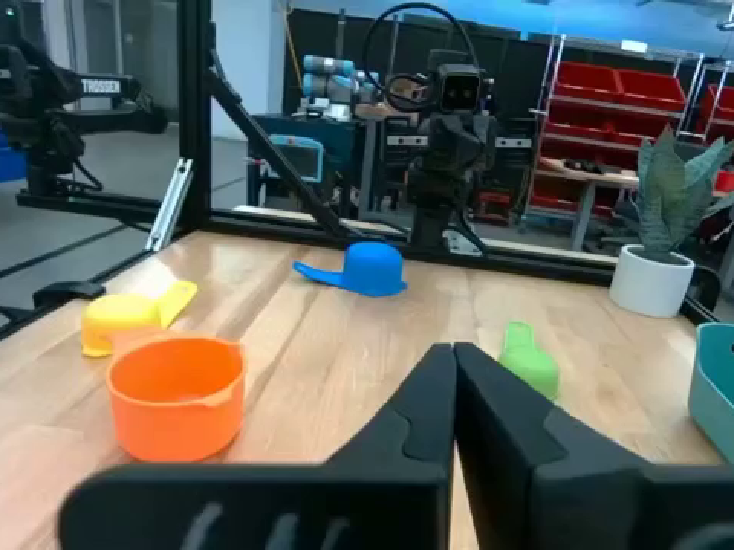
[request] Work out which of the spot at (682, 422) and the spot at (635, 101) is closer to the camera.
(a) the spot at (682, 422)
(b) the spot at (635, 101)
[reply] a
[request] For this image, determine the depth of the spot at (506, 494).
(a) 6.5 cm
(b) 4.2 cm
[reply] a
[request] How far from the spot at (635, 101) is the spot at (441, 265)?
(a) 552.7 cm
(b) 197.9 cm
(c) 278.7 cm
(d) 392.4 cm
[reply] d
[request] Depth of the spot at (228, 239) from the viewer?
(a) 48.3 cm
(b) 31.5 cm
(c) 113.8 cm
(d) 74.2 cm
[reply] d
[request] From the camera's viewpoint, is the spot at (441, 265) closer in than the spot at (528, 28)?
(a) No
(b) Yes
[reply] b
